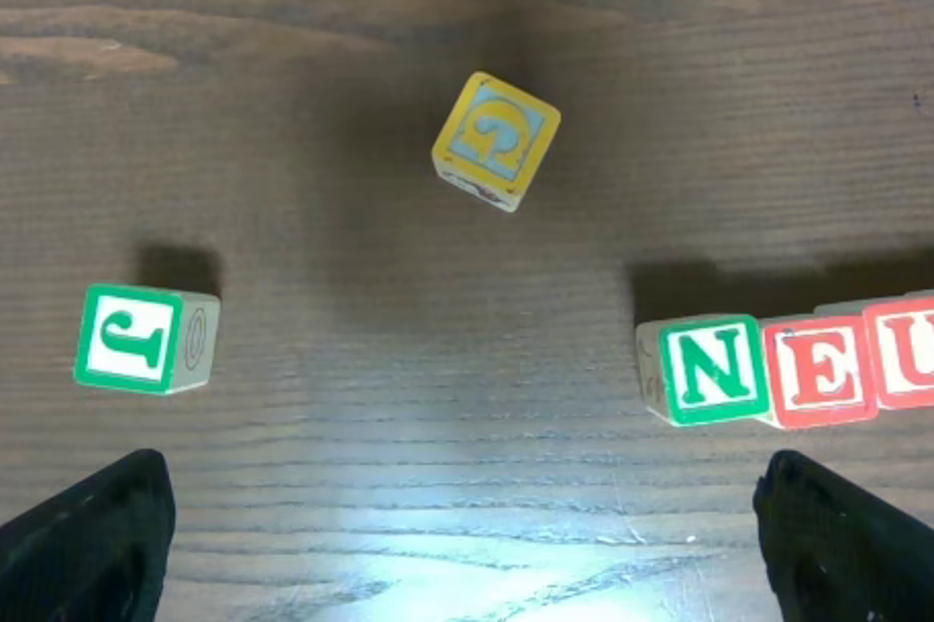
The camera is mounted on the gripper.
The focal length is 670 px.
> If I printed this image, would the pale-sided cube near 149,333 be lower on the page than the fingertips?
no
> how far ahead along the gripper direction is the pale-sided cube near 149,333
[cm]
about 10 centimeters
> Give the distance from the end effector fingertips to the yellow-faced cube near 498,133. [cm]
about 12 centimeters
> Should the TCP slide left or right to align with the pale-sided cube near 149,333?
left
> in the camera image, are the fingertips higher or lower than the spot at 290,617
higher
